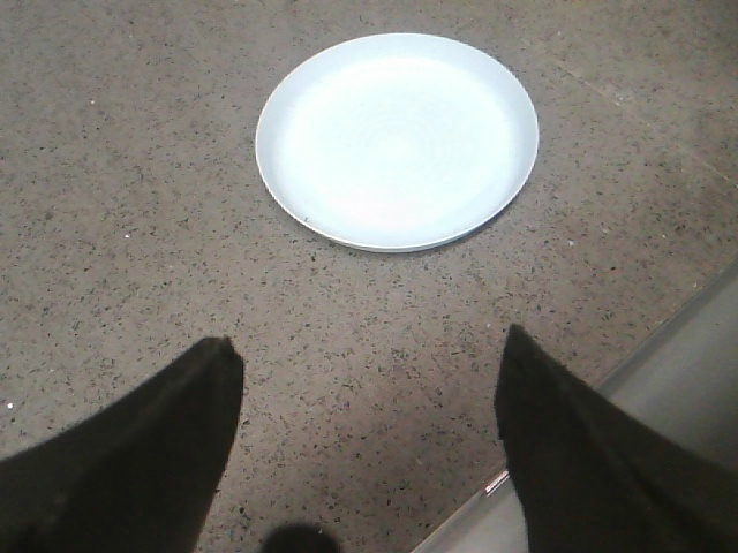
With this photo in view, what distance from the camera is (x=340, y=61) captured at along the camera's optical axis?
16.31 inches

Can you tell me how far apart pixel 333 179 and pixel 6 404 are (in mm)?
227

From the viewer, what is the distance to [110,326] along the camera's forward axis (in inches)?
13.08

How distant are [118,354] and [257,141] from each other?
156 mm

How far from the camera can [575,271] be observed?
329mm

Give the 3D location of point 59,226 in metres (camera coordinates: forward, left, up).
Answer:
(0.373, 0.203, 0.016)

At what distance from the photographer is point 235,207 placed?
370 mm

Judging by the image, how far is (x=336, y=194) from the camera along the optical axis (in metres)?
0.364

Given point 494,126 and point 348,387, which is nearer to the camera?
point 348,387

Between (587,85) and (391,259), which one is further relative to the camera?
(587,85)

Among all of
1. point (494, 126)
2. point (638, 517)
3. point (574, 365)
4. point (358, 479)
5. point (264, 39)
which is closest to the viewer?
point (638, 517)

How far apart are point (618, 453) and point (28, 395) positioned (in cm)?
32.9

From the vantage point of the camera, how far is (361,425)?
0.960 ft

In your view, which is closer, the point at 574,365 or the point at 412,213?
the point at 574,365

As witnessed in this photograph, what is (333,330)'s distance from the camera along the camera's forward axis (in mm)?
321

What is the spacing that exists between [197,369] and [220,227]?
276 mm

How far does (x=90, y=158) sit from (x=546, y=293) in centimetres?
32.1

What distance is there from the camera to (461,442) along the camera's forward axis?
28.5cm

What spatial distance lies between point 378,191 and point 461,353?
0.118 meters

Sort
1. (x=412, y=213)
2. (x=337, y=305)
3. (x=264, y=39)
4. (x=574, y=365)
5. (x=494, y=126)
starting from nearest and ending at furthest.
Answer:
(x=574, y=365) → (x=337, y=305) → (x=412, y=213) → (x=494, y=126) → (x=264, y=39)

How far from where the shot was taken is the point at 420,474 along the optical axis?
279 mm

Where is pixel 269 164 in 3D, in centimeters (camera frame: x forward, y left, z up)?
(36.8, 6.6, 5.6)

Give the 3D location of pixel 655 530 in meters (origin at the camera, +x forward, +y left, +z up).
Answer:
(0.067, -0.034, -0.033)
